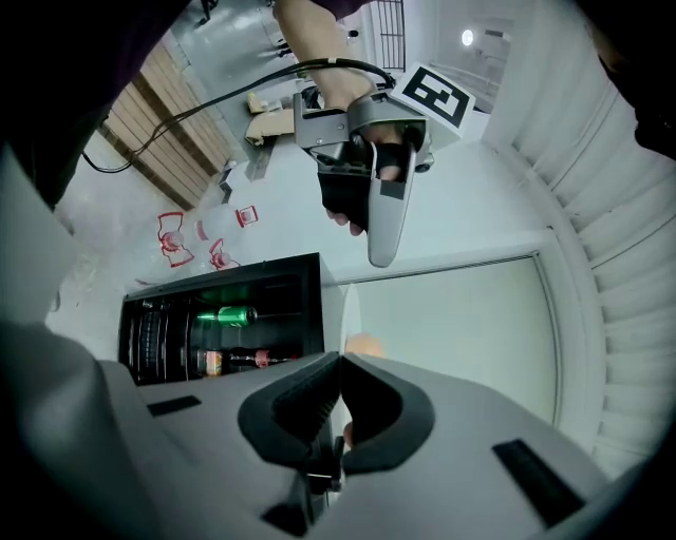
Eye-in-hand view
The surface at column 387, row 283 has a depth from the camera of 89.0 cm.
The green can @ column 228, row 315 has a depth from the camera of 41.1 cm.
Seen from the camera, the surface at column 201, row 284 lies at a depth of 30.4 cm.
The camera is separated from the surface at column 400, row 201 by 11.2 cm.
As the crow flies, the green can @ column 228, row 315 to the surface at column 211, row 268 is 40.2 cm.
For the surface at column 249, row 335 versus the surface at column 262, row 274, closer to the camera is the surface at column 262, row 274.
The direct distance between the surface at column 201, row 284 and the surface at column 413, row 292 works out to 92.5 cm.
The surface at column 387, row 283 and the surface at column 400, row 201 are 81.6 cm apart.
